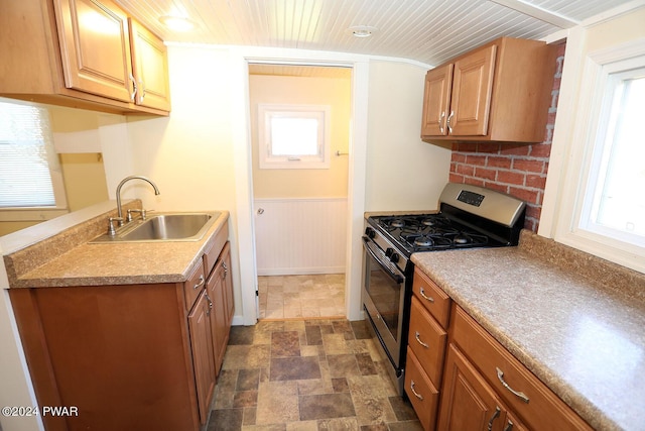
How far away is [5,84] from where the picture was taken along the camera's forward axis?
1.05 metres

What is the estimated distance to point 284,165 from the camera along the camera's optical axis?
321 cm

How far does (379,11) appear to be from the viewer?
1443 millimetres

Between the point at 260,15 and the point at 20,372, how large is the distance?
6.34ft

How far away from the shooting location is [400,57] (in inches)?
86.0

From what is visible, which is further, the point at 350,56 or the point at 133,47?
the point at 350,56

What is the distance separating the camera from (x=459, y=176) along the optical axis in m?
2.35

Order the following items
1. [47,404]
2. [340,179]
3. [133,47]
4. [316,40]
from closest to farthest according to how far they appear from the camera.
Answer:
[47,404]
[133,47]
[316,40]
[340,179]

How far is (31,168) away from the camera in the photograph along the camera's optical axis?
251cm

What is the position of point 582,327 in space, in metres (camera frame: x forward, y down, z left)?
(0.97, 0.36, -0.84)

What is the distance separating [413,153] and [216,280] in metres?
1.73

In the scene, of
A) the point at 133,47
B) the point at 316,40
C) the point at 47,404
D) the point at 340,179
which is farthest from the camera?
the point at 340,179

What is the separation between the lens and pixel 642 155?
1.21 meters

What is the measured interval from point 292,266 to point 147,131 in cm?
200

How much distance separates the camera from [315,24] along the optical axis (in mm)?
1640

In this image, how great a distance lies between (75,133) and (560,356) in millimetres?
2862

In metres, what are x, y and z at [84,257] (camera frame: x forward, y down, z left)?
(1.41, 0.20, 1.12)

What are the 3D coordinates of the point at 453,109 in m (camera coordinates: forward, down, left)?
(1.84, -0.65, -0.80)

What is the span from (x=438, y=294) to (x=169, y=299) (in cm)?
118

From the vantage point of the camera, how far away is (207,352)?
1623 millimetres

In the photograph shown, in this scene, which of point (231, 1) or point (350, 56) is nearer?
point (231, 1)

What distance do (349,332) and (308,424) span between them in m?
0.88

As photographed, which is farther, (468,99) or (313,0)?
(468,99)
